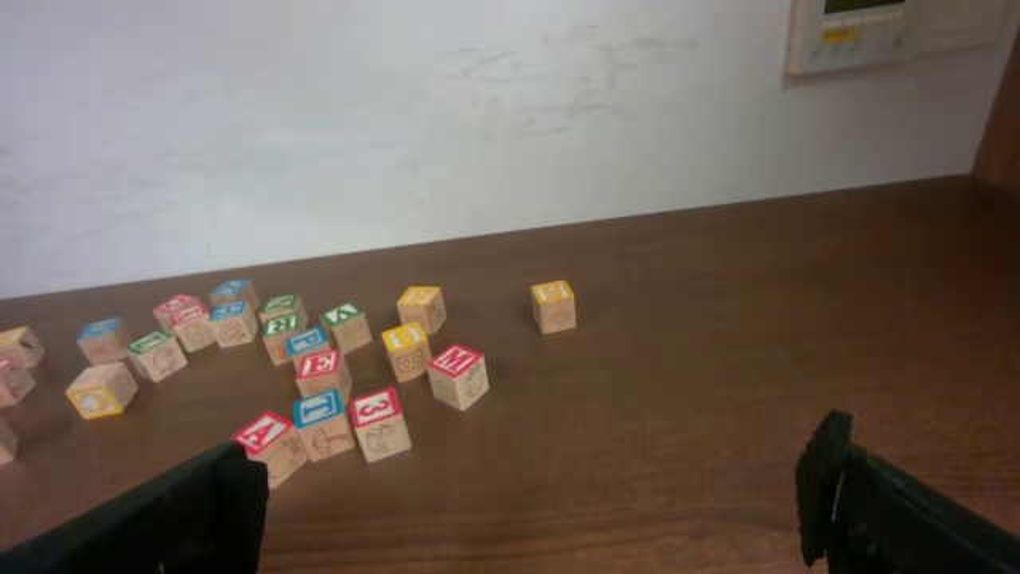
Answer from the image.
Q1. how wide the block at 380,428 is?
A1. 0.029 m

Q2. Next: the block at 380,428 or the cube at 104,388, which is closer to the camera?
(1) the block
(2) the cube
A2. 1

